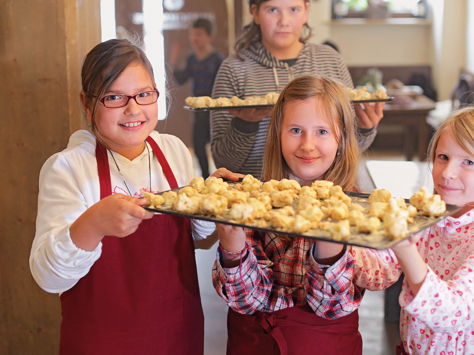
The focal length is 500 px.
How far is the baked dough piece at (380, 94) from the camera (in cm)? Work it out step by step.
Endpoints: (371, 95), (387, 95)
True span ≈ 6.3 cm
Span in the image = 387 − 371 = 16 px
Distance from the camera = focal length × true span / span in the image = 500 × 6.3 / 16 = 196.9 cm
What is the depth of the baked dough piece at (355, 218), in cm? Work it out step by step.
Endpoints: (347, 218), (365, 218)
True span ≈ 3.5 cm
Span in the image = 365 − 347 = 18 px
Distance from the camera = focal length × true span / span in the image = 500 × 3.5 / 18 = 97.2 cm
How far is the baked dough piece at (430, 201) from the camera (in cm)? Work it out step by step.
Endpoints: (416, 192), (442, 213)
True span ≈ 6.7 cm
Span in the image = √((442 − 416)² + (213 − 192)²) = 33 px
Distance from the camera = focal length × true span / span in the image = 500 × 6.7 / 33 = 101.5 cm
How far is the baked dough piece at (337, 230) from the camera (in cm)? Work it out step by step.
Endpoints: (328, 229), (350, 229)
True span ≈ 3.9 cm
Span in the image = 350 − 328 = 22 px
Distance from the camera = focal length × true span / span in the image = 500 × 3.9 / 22 = 88.6 cm
